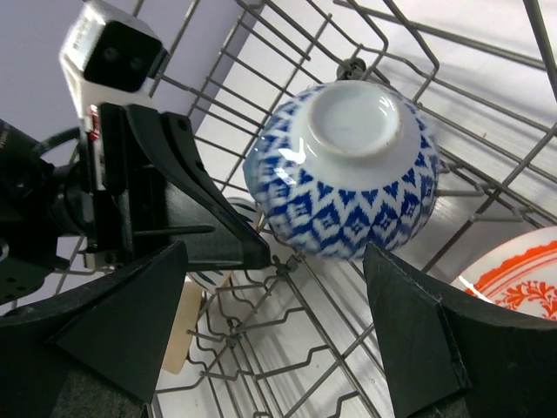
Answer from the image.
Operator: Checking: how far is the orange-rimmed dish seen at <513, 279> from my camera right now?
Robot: About 139 mm.
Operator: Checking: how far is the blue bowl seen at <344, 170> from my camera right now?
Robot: About 163 mm.
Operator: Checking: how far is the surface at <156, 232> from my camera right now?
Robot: About 199 mm.
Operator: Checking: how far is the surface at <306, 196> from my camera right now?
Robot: About 169 mm.
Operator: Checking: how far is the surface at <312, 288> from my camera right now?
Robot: About 366 mm.
